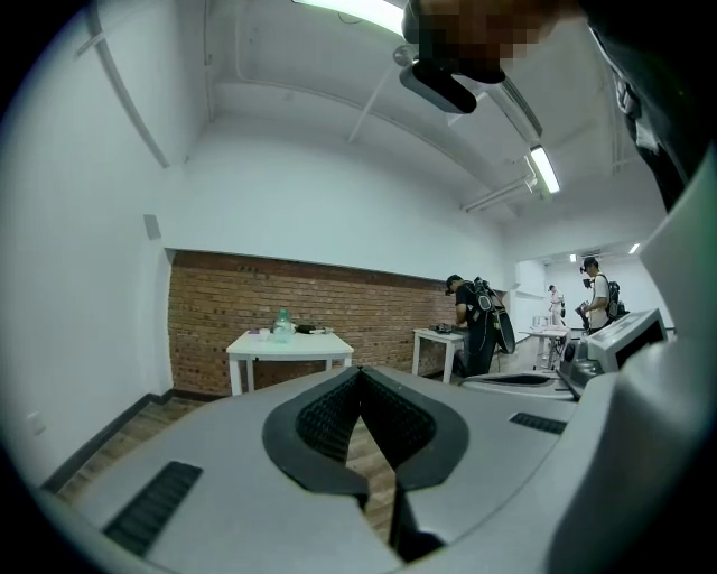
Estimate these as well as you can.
In terms of distance to the camera, which is greater: pixel [384, 157] or the distant white table at [292, 350]? Pixel [384, 157].
Does pixel [477, 205] appear closer to the camera than pixel [369, 363] in this picture? No.
is the camera less than 50 cm away from the bottle at [281, 325] No.
Depth estimate for pixel [500, 297], please. Measure in centimetres. 319 cm.
depth of pixel [446, 266]
Measure in centimetres. 230 cm.
Find the distance between pixel [359, 239] and the camera. Measure in centimetres. 177 cm.
